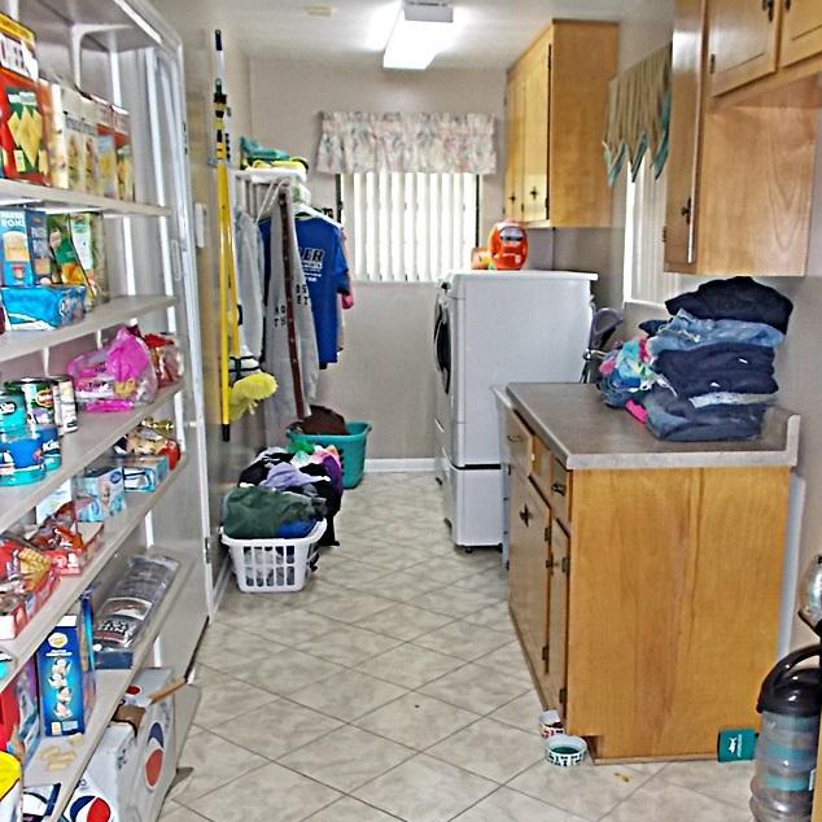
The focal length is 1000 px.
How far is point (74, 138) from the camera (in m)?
1.787
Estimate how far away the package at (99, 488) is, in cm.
215.9
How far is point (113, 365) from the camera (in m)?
2.153
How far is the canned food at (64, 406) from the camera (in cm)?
219.2
